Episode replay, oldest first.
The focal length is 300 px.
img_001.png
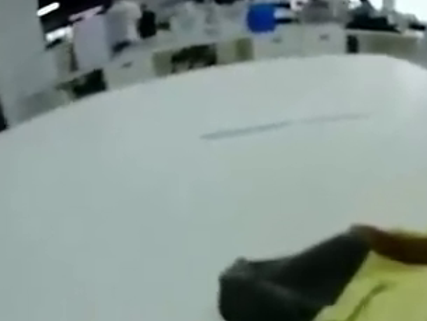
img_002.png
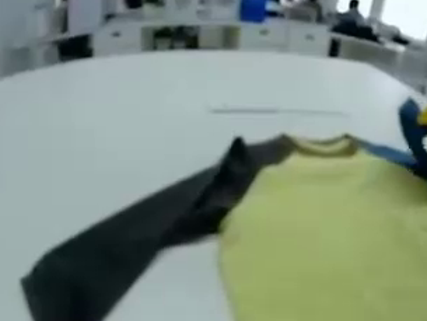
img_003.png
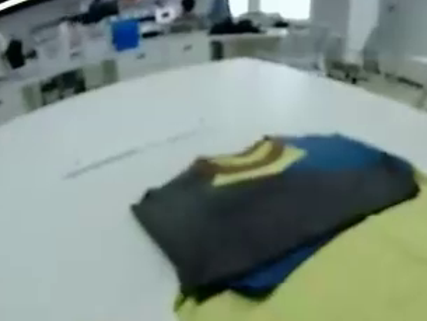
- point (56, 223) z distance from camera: 326 mm
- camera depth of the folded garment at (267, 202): 305 mm
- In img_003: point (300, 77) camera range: 848 mm
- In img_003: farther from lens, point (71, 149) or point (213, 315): point (71, 149)
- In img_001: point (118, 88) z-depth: 993 mm
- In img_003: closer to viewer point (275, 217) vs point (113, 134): point (275, 217)
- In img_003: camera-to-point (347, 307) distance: 182 mm
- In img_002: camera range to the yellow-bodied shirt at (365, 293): 206 mm
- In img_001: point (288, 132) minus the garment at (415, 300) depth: 299 mm
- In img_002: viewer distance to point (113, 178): 357 mm
